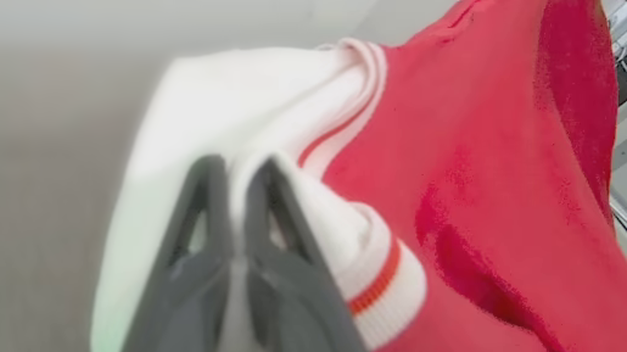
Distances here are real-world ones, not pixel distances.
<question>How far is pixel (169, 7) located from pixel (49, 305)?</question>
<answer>approximately 0.320 m</answer>
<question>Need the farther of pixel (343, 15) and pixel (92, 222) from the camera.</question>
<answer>pixel (343, 15)</answer>
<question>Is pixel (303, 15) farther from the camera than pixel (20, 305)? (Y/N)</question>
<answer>Y</answer>
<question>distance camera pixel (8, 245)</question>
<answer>approximately 0.217 m</answer>
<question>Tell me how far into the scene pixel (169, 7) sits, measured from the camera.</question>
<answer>approximately 0.473 m</answer>
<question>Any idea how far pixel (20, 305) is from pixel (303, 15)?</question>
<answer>approximately 0.444 m</answer>
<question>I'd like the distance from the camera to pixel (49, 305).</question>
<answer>approximately 0.213 m</answer>
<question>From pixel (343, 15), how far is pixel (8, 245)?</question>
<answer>approximately 0.479 m</answer>
